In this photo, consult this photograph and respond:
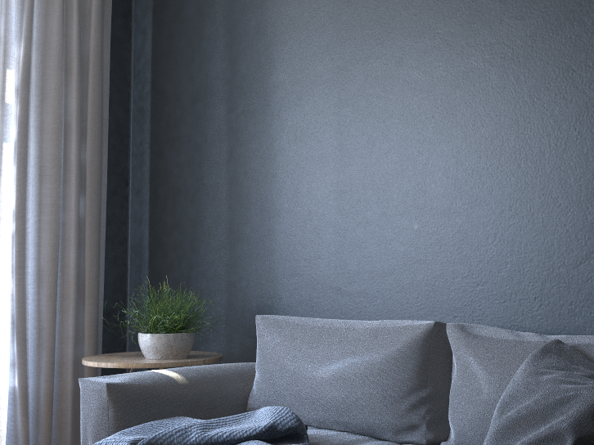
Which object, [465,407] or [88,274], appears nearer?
[465,407]

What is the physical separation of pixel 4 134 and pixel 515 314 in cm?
243

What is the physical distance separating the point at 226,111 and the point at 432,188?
51.1 inches

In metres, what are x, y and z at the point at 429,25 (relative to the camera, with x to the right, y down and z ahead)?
(0.50, -0.74, 2.71)

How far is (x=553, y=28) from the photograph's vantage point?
7.69ft

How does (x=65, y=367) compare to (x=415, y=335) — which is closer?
(x=415, y=335)

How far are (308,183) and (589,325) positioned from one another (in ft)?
4.39

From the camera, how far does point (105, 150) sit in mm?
3846

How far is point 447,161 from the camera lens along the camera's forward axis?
261cm

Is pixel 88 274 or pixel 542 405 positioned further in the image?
pixel 88 274

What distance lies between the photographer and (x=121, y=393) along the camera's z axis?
8.17 feet

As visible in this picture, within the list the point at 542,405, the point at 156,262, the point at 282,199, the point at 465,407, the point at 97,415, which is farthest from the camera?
the point at 156,262

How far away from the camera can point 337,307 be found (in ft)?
9.67

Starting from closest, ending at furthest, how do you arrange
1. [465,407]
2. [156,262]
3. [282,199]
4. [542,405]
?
[542,405] → [465,407] → [282,199] → [156,262]

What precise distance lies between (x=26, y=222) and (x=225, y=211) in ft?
3.04

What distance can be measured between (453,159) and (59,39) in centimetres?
214

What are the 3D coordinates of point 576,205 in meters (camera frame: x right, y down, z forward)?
(0.88, -0.05, 2.25)

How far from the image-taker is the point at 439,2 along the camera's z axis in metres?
2.68

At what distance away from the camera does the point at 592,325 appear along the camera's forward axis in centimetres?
219

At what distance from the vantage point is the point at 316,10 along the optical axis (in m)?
3.14

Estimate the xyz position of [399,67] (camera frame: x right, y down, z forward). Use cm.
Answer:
(40, -60, 279)

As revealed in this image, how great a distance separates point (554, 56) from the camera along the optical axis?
234 cm

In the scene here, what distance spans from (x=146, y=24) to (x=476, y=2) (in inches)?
85.0
